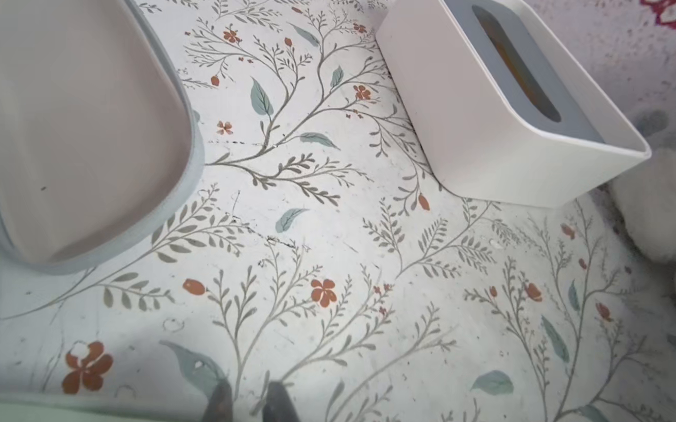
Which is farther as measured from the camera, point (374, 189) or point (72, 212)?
point (374, 189)

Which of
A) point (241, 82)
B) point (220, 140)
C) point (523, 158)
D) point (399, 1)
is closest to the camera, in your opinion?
point (220, 140)

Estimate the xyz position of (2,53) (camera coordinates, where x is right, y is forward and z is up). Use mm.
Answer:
(-158, 131, 71)

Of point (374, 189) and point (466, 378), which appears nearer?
point (466, 378)

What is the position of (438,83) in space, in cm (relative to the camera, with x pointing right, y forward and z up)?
(6.4, 25.4, 8.1)

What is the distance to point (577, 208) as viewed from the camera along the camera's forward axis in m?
0.316

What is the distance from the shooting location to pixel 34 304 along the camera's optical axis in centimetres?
10.1

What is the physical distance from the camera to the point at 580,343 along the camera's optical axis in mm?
237

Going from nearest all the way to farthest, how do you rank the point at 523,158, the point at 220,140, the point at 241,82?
the point at 220,140 → the point at 241,82 → the point at 523,158

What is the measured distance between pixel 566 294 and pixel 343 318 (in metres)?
0.163

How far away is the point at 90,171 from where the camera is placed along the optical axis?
124mm

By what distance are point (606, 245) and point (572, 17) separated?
0.958ft

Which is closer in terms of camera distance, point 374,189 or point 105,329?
point 105,329

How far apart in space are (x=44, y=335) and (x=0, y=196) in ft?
0.180

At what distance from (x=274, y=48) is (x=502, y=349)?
22.1 centimetres

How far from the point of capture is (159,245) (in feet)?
0.439

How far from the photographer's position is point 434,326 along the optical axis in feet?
0.616

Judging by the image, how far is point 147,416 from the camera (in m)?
0.105

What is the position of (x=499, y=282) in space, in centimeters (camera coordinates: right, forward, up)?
(8.9, 22.9, -3.9)

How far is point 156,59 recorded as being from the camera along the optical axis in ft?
0.397

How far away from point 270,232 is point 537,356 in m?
0.157

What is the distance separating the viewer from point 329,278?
0.170m

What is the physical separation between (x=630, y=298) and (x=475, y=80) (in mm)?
177
